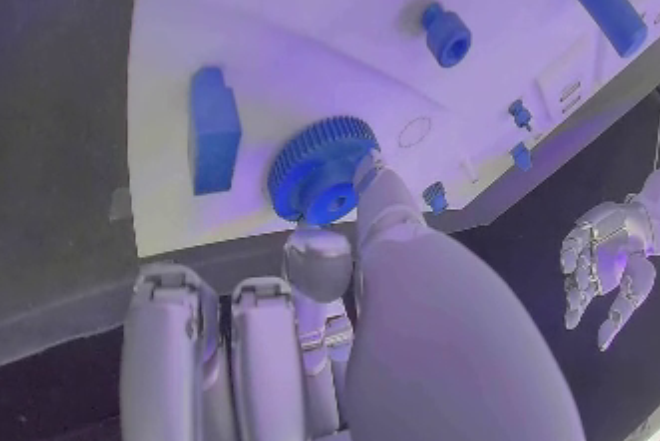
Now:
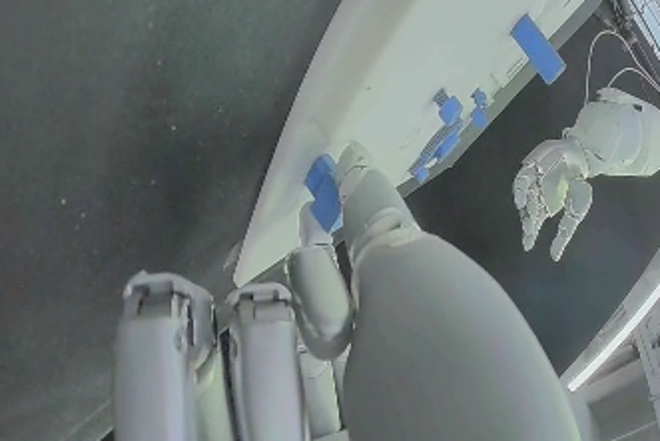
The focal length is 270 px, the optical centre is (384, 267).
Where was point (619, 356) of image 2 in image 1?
out of view
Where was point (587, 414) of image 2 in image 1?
out of view
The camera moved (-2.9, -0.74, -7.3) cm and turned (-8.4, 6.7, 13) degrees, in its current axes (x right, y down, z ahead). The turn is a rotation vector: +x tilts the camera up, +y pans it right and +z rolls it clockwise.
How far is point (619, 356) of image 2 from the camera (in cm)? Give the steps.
Match in image 1: out of view, so can't triangulate
Estimated depth ≈ 245.8 cm
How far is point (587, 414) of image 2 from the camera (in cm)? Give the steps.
Match in image 1: out of view, so can't triangulate
Estimated depth ≈ 232.0 cm
